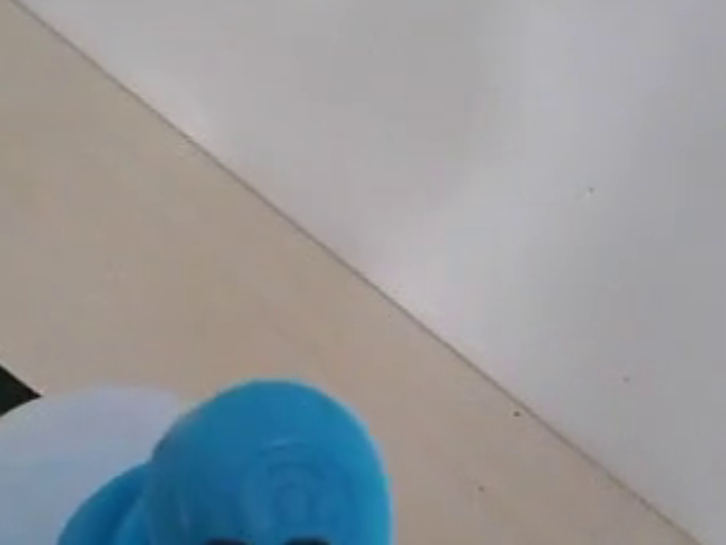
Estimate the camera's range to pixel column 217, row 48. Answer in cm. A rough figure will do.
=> approximately 56 cm
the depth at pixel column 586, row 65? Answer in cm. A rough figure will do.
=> approximately 42 cm
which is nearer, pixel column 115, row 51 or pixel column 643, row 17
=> pixel column 643, row 17
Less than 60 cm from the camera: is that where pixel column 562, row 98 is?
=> yes
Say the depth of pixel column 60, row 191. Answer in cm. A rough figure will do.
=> approximately 55 cm
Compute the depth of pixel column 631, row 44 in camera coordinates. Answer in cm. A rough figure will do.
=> approximately 41 cm
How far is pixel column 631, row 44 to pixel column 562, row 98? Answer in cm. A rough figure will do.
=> approximately 4 cm
